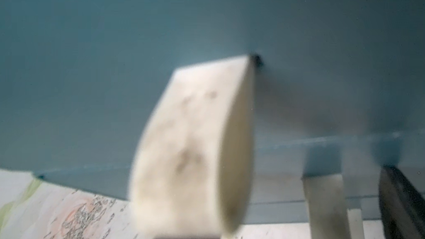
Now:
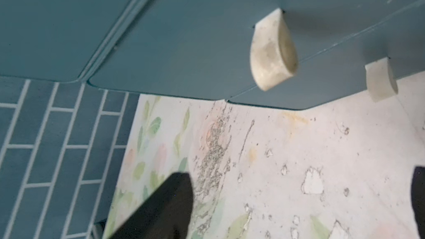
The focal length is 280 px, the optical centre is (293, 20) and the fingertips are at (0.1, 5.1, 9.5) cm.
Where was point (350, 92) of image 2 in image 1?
[294, 219]
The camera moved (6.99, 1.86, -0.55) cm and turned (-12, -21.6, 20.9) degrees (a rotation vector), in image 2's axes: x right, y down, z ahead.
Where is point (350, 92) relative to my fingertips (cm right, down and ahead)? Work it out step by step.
Match in image 1: (294, 219)
Lens distortion: small
Corrected for the turn = (294, 219) rotated by (12, 21.6, -20.9) degrees = (460, 127)
Disparity in x = 460 - 350 = 110 px
Pixels from centre = 460 - 293 = 167 px
Depth = (focal length * move right - pixels from centre * move ahead) / disparity = (280 * 6.99 - 167 * (-0.55)) / 110 = (1957.2 - (-91.85)) / 110 = 2049.05 / 110 = 18.6 cm
Right of the camera ≈ 3.8 cm
Down from the camera ≈ 4.4 cm
Offset = (right, down, depth) - fingertips = (3.8, 4.4, 18.6) - (0.1, 5.1, 9.5) = (3.7, -0.7, 9.1) cm
Would closing now pinch that exact spot? no
